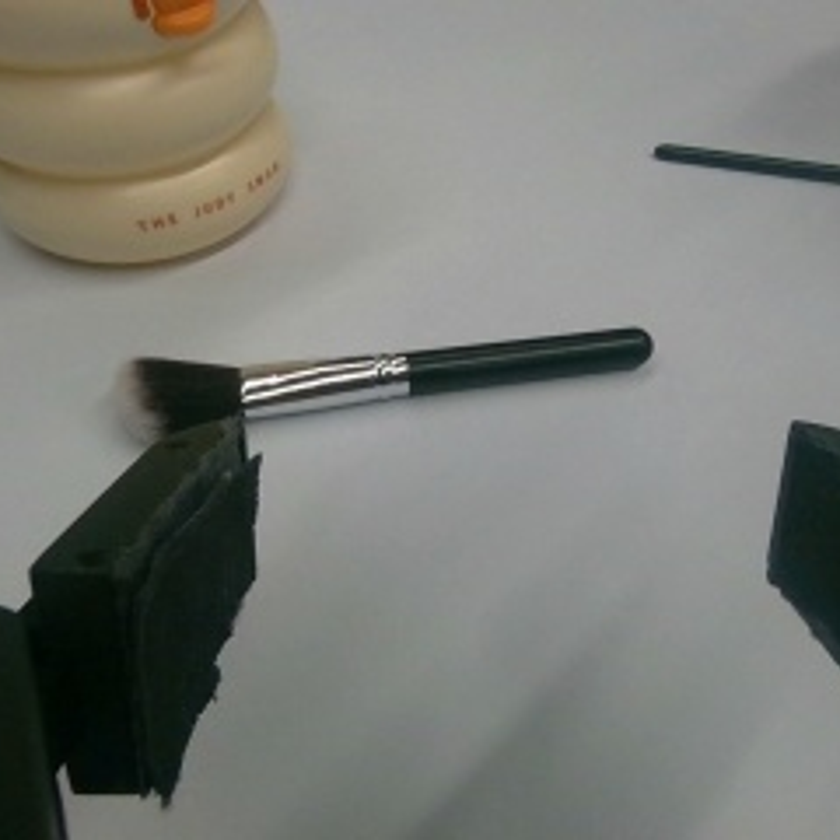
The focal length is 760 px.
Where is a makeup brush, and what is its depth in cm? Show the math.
Position in the image: (176, 393)
Endpoints: (120, 400), (626, 370)
Apparent size = √((626 - 120)² + (400 - 370)²) = 507 px
True size ≈ 14.5 cm
Distance = focal length · true size / apparent size = 760 · 14.5 / 507 = 21.7 cm
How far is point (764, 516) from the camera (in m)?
0.202
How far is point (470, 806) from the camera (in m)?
0.154
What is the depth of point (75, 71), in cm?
19.8
